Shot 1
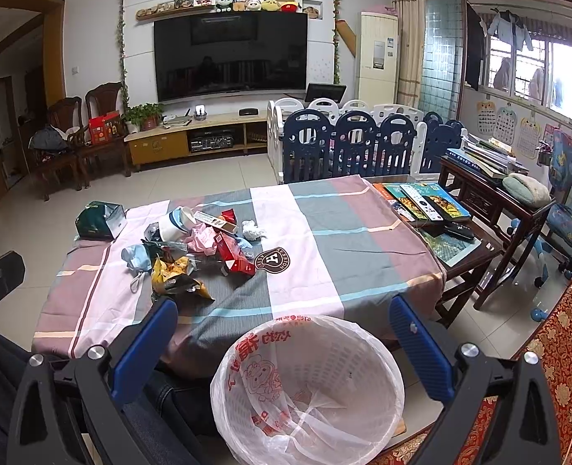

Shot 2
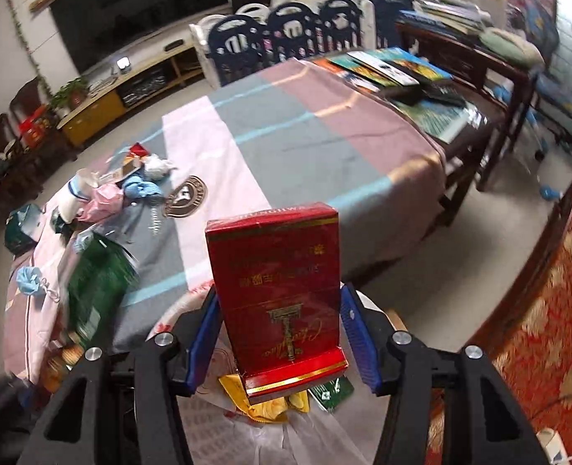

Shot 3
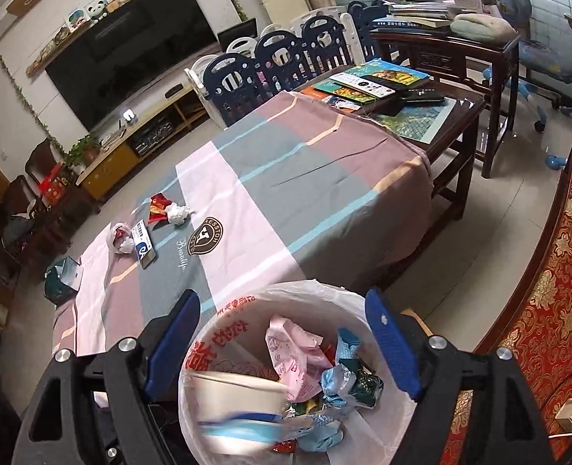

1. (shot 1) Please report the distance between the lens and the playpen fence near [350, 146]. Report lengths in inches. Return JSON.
{"result_in": 71.4}
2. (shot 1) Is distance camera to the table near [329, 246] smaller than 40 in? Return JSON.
{"result": true}
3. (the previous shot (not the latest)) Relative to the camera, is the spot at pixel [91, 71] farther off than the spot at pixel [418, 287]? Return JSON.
{"result": true}
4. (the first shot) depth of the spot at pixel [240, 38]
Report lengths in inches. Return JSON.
{"result_in": 83.1}
